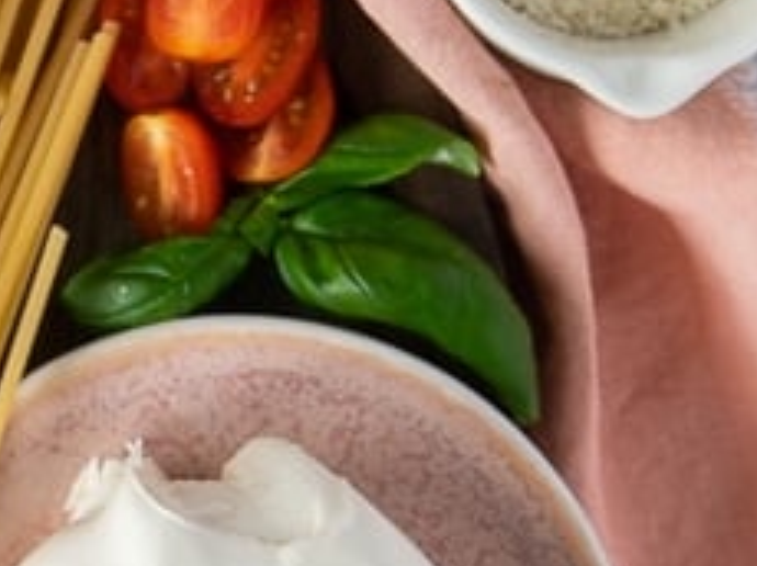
Can you tell how far the basil sprig at column 340, row 258 is from the camera in centimeters?
about 65.6 cm
